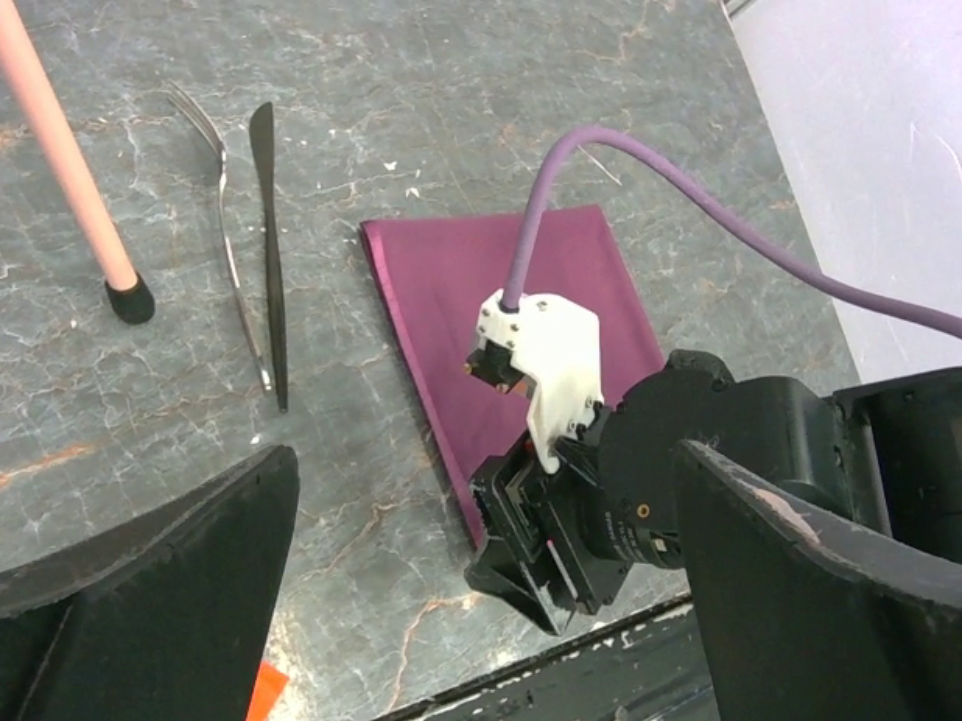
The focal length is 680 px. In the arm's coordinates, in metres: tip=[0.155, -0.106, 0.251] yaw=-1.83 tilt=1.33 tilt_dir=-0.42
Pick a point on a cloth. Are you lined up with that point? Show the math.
Cloth: at (439, 257)
Going straight down, the gripper lands at: (212, 573)
Gap right in the picture ≈ 0.123 m
Gap up in the picture ≈ 0.226 m
Picture right, in the arm's axes = (cos(yaw), sin(yaw)) = (cos(-1.83), sin(-1.83)) = (-0.256, -0.967)
Picture up, in the arm's axes = (-sin(yaw), cos(yaw)) = (0.967, -0.256)
Move = gap right * picture right + gap up * picture up = 0.123 * (-0.256, -0.967) + 0.226 * (0.967, -0.256) = (0.187, -0.177) m
Target = tip + move = (0.155, -0.106) + (0.187, -0.177) = (0.342, -0.283) m
Distance to move = sqrt(0.187^2 + (-0.177)^2) = 0.257 m
Lined up (within 0.02 m)? 0.257 >= 0.02, so no
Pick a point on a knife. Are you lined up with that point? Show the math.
Knife: at (262, 120)
Going straight down, the gripper lands at: (212, 573)
Gap right in the picture ≈ -0.013 m (as if seen from straight overhead; perspective puts the point's pixel right of the landing spot)
Gap up in the picture ≈ 0.282 m
Picture right, in the arm's axes = (cos(yaw), sin(yaw)) = (cos(-1.83), sin(-1.83)) = (-0.256, -0.967)
Picture up, in the arm's axes = (-sin(yaw), cos(yaw)) = (0.967, -0.256)
Move = gap right * picture right + gap up * picture up = -0.013 * (-0.256, -0.967) + 0.282 * (0.967, -0.256) = (0.276, -0.060) m
Target = tip + move = (0.155, -0.106) + (0.276, -0.060) = (0.431, -0.166) m
Distance to move = sqrt(0.276^2 + (-0.060)^2) = 0.282 m
Lined up (within 0.02 m)? 0.282 >= 0.02, so no
